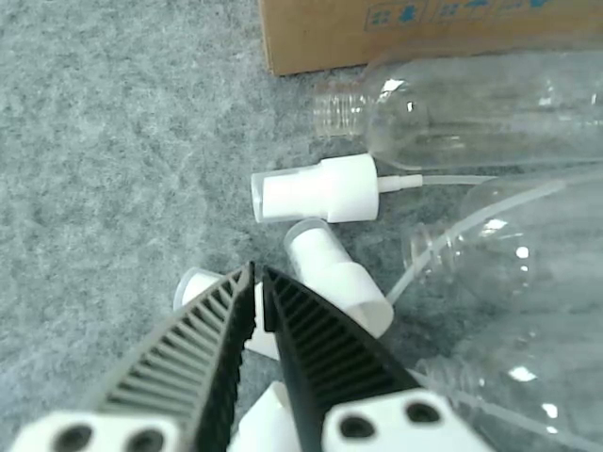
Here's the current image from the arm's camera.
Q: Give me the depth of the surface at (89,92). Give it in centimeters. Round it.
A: 17
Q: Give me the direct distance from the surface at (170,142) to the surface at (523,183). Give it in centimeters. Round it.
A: 13
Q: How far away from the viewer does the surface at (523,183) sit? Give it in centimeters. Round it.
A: 14
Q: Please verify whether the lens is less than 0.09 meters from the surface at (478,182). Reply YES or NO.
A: NO
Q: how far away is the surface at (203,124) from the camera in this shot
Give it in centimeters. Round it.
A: 16
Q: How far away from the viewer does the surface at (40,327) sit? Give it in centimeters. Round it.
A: 15
